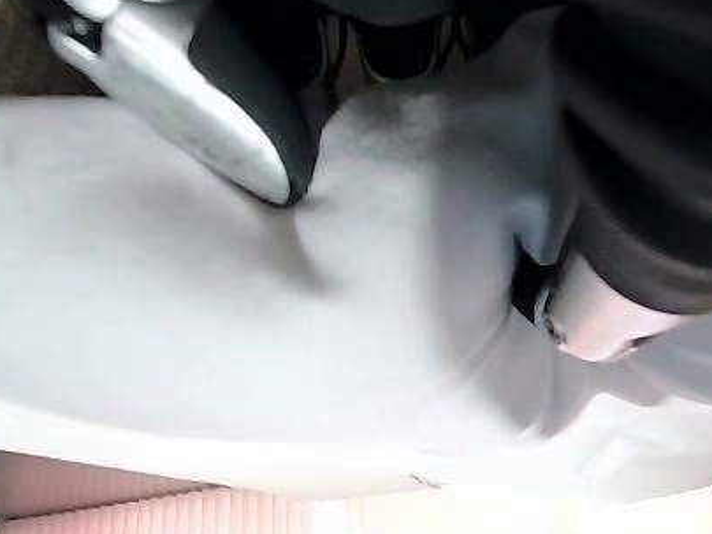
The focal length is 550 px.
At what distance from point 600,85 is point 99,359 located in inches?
5.28

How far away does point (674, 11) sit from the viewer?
0.206 ft

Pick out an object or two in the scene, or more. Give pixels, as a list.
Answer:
- white cloth (153, 304)

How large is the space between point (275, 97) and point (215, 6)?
2.4 cm

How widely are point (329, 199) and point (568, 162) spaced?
0.056 m

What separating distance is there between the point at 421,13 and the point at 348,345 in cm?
7.8

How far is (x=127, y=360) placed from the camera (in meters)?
0.143

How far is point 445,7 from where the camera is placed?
0.273ft

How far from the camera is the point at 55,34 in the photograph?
0.137 meters

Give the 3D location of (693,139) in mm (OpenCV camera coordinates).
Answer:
(45, -17, 72)

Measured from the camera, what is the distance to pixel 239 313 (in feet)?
0.444

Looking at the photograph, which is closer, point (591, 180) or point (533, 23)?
point (591, 180)

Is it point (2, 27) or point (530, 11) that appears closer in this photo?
point (530, 11)

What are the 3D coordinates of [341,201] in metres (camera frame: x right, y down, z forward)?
(-0.003, -0.015, 0.129)

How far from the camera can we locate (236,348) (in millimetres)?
138

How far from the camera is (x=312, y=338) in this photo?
13.4 centimetres

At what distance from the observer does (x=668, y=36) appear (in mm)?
65
